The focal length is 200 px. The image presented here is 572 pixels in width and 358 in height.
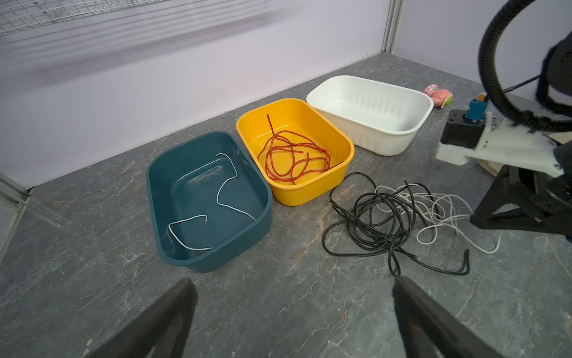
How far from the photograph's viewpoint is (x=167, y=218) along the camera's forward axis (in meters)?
0.325

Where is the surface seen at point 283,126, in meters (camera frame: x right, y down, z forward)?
(-0.015, -0.114, 0.501)

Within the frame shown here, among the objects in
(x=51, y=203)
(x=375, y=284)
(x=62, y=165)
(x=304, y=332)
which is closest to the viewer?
(x=304, y=332)

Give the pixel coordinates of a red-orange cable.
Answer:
(294, 158)

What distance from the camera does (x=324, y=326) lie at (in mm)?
242

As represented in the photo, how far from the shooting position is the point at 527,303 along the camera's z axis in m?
0.235

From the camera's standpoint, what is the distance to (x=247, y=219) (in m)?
0.345

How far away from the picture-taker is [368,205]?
0.317 m

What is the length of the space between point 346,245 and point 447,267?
0.430 ft

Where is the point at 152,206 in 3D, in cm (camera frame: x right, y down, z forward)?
(-20.6, 4.3, 30.3)

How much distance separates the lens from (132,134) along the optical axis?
54.1 centimetres

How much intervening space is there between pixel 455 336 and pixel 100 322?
396 millimetres

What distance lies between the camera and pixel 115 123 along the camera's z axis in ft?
1.670

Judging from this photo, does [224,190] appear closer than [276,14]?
Yes

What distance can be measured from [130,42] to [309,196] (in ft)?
1.665

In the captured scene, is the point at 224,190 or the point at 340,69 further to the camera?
the point at 340,69

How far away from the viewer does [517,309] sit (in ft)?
0.761

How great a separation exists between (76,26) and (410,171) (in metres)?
0.700
